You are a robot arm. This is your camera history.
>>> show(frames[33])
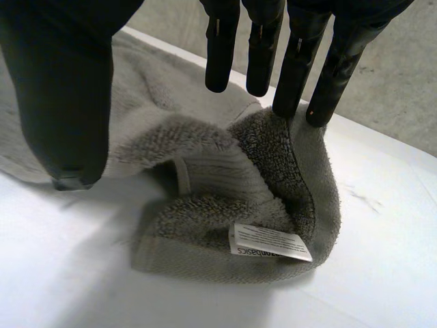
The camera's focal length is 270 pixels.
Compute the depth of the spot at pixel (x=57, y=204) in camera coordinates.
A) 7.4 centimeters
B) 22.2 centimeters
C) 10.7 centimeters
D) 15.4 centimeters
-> D
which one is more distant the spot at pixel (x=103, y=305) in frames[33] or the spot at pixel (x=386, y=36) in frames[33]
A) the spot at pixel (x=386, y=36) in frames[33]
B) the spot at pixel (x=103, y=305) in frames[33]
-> A
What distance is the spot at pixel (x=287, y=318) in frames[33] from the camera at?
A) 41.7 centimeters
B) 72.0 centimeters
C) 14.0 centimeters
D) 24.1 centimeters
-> C
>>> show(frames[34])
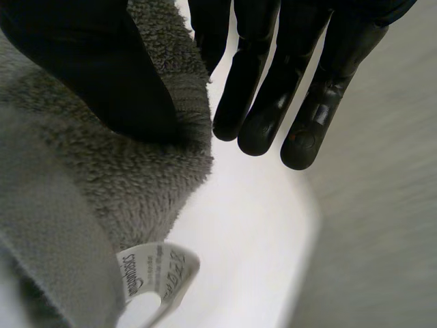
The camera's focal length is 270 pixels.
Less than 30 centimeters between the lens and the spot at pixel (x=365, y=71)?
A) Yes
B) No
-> B
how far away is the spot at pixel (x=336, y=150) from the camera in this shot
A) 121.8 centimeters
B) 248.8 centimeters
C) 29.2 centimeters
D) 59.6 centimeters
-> D
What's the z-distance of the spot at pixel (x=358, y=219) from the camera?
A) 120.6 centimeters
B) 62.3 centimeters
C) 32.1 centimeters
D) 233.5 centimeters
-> B
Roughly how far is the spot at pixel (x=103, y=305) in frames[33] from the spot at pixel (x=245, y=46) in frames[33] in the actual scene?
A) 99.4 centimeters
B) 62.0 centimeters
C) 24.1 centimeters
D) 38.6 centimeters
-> B
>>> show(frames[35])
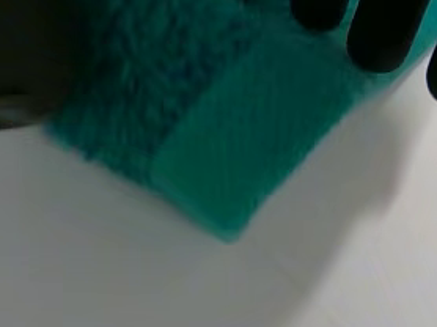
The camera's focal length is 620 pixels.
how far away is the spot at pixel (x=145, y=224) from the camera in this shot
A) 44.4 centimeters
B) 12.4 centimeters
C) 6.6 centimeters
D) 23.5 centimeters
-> B
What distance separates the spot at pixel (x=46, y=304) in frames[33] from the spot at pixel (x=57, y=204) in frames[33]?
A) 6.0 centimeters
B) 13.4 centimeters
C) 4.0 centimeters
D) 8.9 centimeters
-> A
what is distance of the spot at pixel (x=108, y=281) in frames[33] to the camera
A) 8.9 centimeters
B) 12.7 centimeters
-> B
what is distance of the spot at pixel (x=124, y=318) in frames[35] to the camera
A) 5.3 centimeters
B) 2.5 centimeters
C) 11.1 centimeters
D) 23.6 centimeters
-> C
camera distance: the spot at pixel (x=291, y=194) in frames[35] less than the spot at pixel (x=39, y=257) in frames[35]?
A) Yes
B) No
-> B
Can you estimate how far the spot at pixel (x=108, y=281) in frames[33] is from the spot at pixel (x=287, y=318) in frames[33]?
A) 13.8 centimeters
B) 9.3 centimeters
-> B
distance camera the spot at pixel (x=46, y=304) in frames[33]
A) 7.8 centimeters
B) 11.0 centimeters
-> B
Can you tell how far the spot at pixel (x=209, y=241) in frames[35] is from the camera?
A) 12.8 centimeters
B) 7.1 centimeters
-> A
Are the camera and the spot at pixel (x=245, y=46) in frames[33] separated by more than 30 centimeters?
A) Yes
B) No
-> A
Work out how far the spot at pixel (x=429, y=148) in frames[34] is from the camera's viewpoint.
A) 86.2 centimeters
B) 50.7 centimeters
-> B
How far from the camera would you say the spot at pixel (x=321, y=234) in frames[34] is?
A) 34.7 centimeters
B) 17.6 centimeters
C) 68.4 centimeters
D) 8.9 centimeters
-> C
